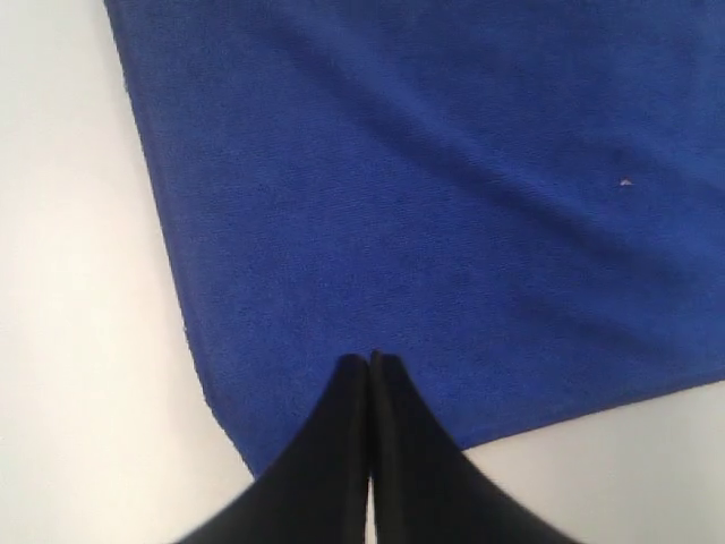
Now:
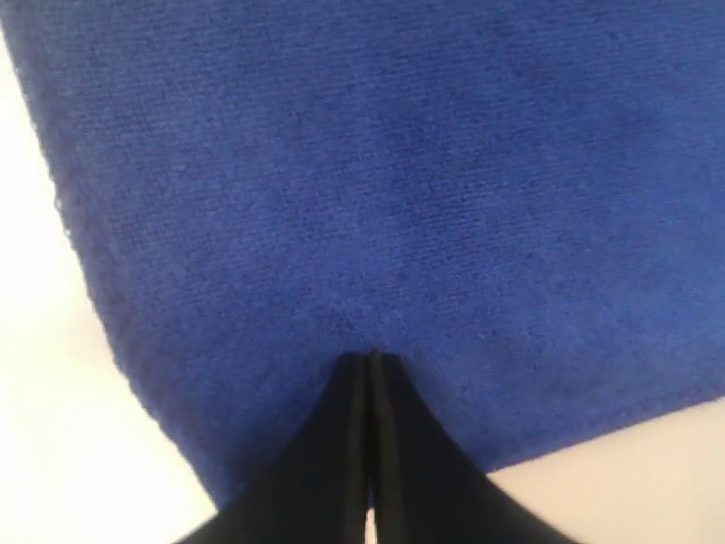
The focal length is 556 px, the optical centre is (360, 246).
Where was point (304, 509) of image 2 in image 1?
on the gripper
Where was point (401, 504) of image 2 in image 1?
on the gripper
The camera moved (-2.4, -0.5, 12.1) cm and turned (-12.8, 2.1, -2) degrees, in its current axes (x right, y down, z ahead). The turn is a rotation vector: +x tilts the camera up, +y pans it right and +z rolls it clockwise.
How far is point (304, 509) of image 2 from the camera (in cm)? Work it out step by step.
Same point in image 1: it moves with the camera, so can't triangulate
Depth by eye ≈ 6.5 cm
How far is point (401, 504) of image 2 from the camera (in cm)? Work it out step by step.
Same point in image 1: it moves with the camera, so can't triangulate
Depth by eye ≈ 6.7 cm
